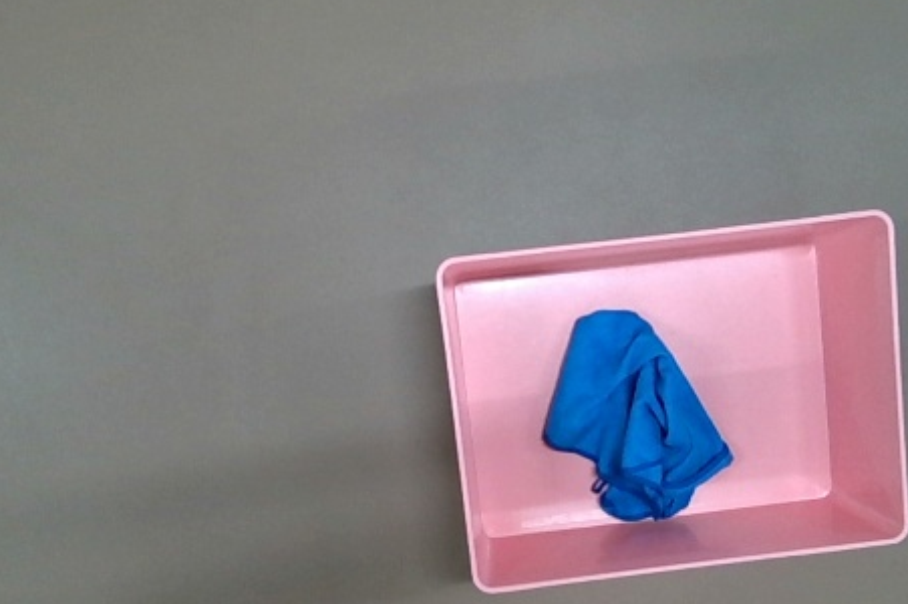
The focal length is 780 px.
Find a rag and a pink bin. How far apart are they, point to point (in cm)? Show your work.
Rag: at (633, 415), depth ≈ 60.0 cm
Pink bin: at (864, 375), depth ≈ 58.7 cm
Offset in the image plane ≈ 17.6 cm
Depth offset = 60.0 - 58.7 = 1.3 cm
Distance = √(offset in the image plane² + depth offset²) = √(17.6² + 1.3²) = 17.6 cm
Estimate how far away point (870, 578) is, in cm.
66.7
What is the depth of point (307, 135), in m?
0.616
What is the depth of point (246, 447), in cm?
64.6
